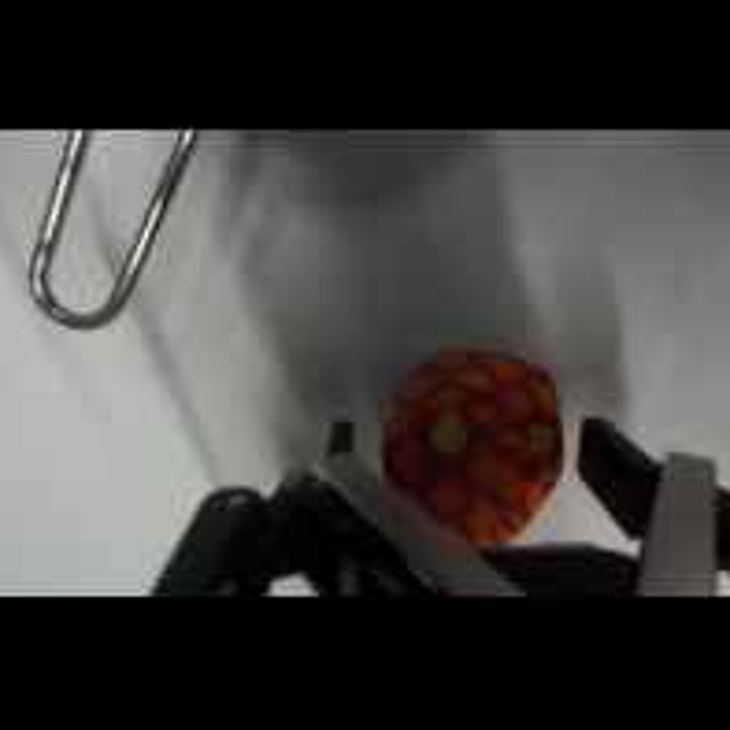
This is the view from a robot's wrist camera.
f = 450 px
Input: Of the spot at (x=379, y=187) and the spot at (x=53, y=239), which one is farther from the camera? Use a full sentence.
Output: Looking at the spot at (x=53, y=239) and the spot at (x=379, y=187), the one further back is the spot at (x=379, y=187).
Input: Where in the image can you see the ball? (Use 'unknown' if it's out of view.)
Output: (x=472, y=446)
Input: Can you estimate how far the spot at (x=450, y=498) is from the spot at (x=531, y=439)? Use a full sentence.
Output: A straight line from the spot at (x=531, y=439) to the spot at (x=450, y=498) would be 33 mm long.
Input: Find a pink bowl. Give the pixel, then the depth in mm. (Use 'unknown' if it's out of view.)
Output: unknown
